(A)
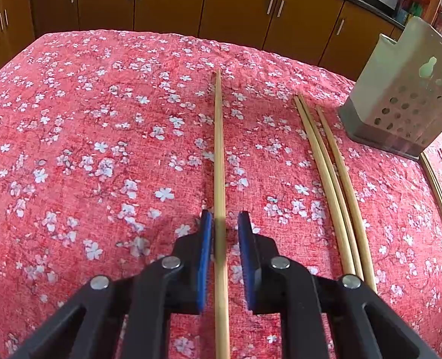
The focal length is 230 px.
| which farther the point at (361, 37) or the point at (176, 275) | the point at (361, 37) |
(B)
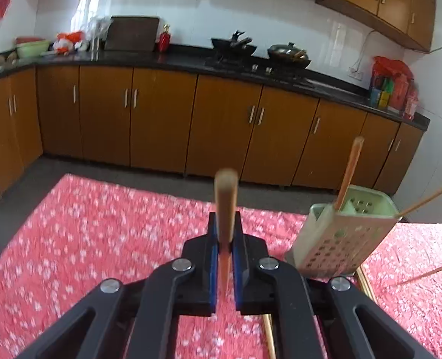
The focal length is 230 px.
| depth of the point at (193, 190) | 1515mm |
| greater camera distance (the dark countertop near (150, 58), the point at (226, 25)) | the point at (226, 25) |
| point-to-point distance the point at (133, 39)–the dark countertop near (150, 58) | 420mm |
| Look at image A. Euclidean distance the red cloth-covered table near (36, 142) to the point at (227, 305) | 175mm |
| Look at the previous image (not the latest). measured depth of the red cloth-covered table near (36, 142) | 136mm |
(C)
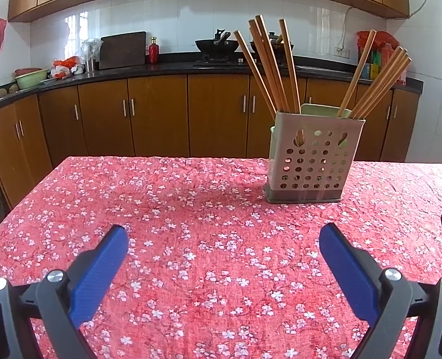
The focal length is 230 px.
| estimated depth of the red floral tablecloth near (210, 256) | 261mm |
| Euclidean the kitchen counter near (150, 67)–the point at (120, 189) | 1284mm |
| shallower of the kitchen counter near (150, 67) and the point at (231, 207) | the point at (231, 207) |
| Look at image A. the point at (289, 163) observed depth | 173mm |
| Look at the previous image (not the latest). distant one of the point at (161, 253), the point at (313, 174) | the point at (313, 174) |
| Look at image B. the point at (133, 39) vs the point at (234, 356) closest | the point at (234, 356) |
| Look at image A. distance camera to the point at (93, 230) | 115mm |
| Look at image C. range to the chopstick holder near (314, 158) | 313mm |
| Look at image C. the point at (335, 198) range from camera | 352mm |
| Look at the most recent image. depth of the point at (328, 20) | 1559mm |
